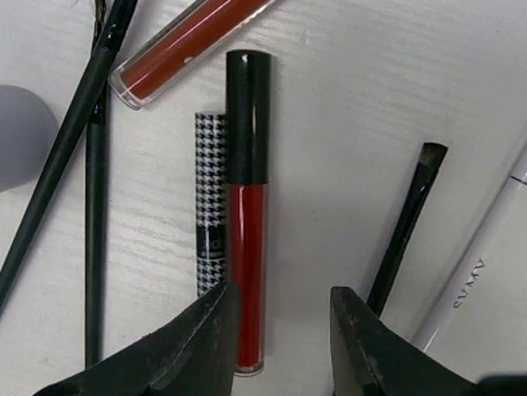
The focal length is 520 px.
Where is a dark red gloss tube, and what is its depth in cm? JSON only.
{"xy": [248, 67], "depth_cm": 14.5}
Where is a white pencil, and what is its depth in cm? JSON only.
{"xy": [470, 267], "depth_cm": 17.2}
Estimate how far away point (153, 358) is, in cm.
9.0
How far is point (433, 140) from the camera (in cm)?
16.1
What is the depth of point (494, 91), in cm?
15.7
